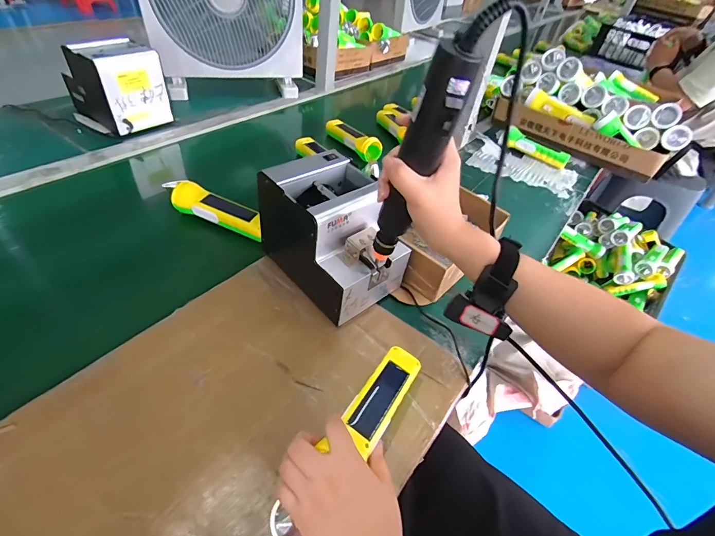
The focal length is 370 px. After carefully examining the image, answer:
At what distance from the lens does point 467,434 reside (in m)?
1.006

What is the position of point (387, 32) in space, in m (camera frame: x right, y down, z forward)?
(0.097, -0.775, 1.217)

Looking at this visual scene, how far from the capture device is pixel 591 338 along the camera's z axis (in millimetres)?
357

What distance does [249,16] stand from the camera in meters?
0.885

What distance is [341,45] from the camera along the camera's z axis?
1082 millimetres

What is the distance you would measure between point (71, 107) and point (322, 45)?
0.617 m

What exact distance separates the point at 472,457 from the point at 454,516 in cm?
9.4

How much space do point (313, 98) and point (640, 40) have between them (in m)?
1.526

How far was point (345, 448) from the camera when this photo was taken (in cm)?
32.8

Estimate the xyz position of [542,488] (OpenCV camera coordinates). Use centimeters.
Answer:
(50.1, 59.7, 100.2)

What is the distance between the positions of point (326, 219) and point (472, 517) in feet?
1.237

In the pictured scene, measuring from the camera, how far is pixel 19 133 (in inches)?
29.07

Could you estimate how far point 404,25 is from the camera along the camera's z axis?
147.2 centimetres

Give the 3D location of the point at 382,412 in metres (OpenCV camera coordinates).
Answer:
(0.026, 0.149, 0.383)

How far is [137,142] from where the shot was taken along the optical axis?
752 millimetres

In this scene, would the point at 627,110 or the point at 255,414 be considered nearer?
the point at 255,414

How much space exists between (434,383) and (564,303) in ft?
0.569

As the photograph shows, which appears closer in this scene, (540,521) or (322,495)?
(322,495)

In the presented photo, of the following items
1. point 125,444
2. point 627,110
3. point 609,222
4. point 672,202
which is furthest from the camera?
point 672,202

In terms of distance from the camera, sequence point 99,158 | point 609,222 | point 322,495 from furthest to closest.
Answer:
point 609,222
point 99,158
point 322,495

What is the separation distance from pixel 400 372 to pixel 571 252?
1.108 m

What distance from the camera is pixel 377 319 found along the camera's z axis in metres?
0.511
